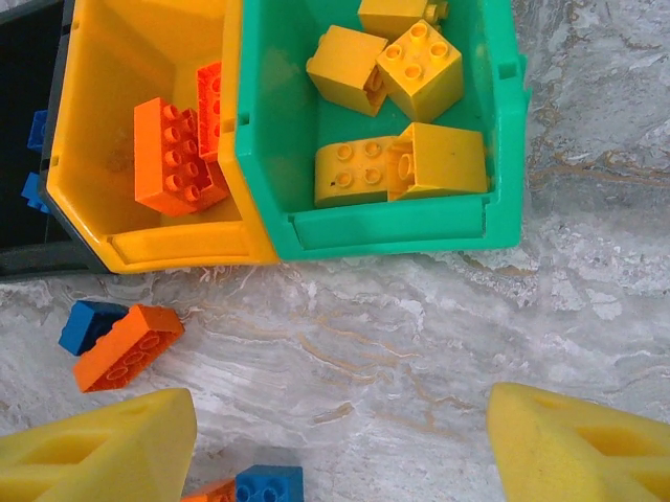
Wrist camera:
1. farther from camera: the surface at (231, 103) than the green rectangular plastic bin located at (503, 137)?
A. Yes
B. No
A
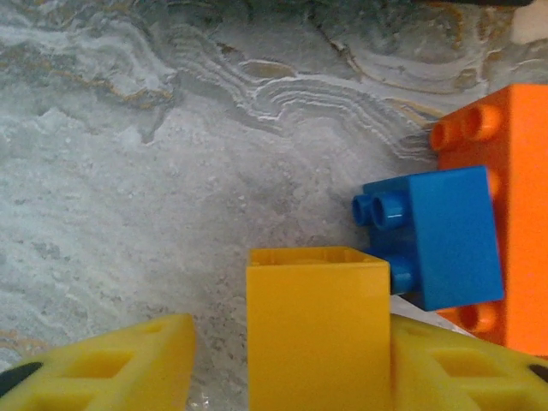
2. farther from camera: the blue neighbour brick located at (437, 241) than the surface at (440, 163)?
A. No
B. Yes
A
